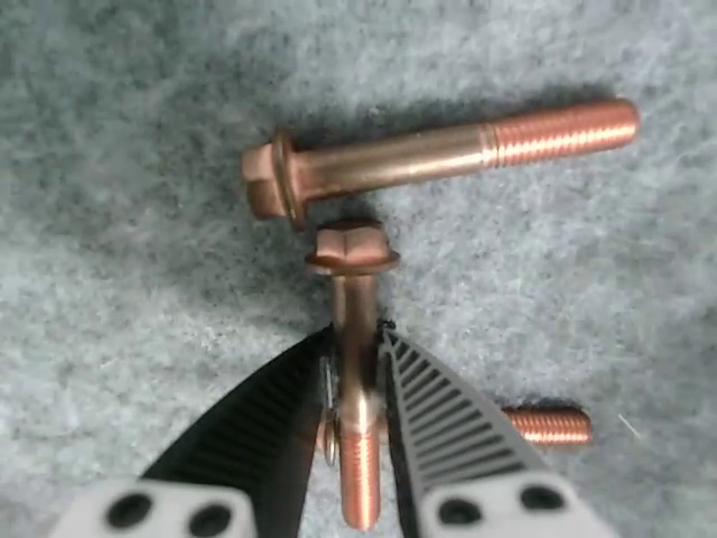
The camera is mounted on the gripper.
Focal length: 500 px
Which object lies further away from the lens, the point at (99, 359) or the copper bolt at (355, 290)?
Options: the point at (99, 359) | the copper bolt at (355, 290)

the point at (99, 359)

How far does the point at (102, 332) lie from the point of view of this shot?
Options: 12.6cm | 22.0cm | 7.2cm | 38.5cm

12.6cm

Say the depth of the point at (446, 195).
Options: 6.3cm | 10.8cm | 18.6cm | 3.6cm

10.8cm

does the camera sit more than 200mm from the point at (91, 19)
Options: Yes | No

No

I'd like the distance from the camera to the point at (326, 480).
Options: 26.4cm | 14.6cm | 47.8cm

14.6cm

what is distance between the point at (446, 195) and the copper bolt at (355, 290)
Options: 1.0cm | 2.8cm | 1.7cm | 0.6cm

2.8cm

